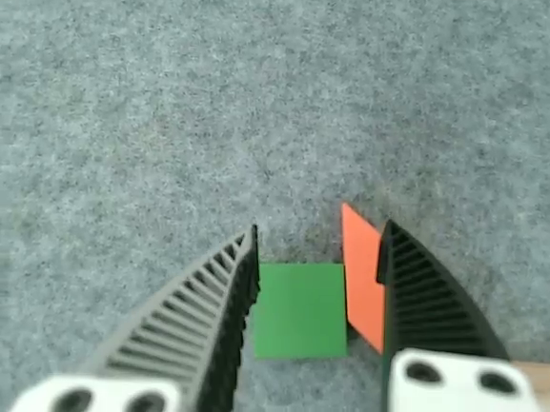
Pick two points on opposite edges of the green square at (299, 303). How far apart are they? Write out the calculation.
Actual size ≈ 3.4 cm
Edge pixels: (299, 264), (299, 357)
Size in the image = 357 − 264 = 93 px
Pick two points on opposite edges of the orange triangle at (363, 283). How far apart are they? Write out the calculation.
Actual size ≈ 4.9 cm
Edge pixels: (359, 215), (368, 341)
Size in the image = √((368 − 359)² + (341 − 215)²) = 126 px
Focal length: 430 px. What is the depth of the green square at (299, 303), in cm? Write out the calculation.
Distance from the camera = focal length × actual size ÷ size in the image = 430 × 3.4 ÷ 93 = 15.7 cm
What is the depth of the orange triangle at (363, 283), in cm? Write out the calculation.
Distance from the camera = focal length × actual size ÷ size in the image = 430 × 4.9 ÷ 126 = 16.7 cm
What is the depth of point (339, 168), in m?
0.19
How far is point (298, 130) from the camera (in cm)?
19.8
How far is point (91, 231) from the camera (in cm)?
18.0
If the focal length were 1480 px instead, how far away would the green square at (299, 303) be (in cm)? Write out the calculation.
Distance from the camera = focal length × actual size ÷ size in the image = 1480 × 3.4 ÷ 93 = 54.1 cm
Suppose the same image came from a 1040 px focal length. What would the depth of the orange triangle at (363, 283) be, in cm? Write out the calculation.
Distance from the camera = focal length × actual size ÷ size in the image = 1040 × 4.9 ÷ 126 = 40.4 cm
